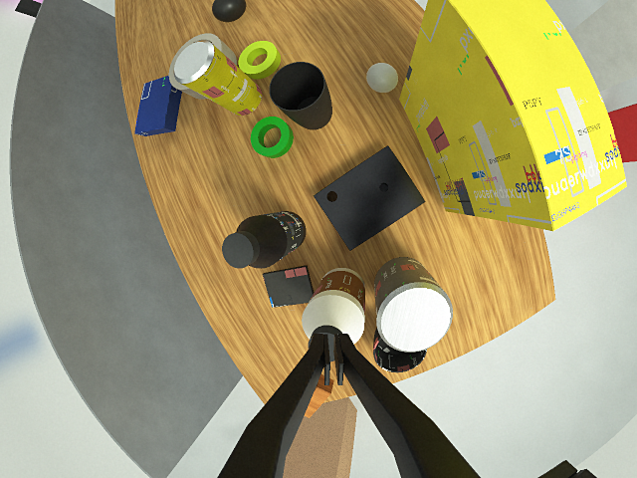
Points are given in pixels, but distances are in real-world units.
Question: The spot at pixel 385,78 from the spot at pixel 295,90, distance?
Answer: 0.110 meters

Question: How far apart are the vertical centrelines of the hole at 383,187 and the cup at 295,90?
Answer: 0.133 meters

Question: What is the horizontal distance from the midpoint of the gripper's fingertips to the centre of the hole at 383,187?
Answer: 0.108 meters

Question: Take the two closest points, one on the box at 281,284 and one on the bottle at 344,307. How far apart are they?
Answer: 0.008 meters

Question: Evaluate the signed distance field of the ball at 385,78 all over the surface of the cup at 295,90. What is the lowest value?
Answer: 0.052 meters

